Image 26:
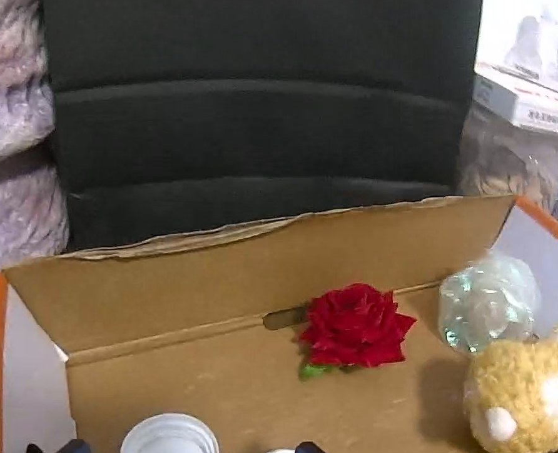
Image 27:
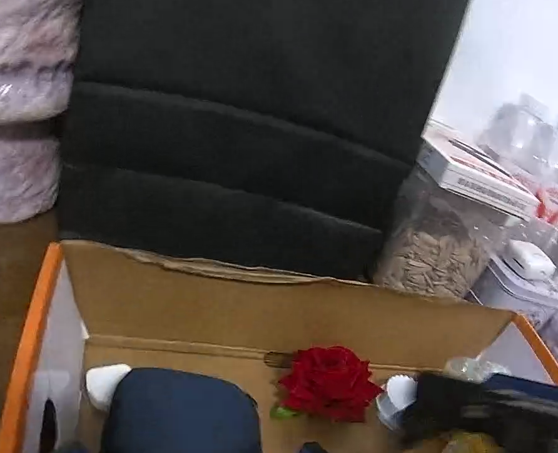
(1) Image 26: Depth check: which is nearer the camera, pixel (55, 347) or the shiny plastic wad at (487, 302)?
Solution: pixel (55, 347)
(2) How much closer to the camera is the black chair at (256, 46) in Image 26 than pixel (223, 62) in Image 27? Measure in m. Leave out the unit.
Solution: 0.06
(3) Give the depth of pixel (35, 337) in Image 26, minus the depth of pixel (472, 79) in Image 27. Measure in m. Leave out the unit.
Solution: -0.24
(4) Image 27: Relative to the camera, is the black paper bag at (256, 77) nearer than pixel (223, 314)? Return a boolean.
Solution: false
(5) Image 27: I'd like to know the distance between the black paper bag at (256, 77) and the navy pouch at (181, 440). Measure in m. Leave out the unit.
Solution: 0.24
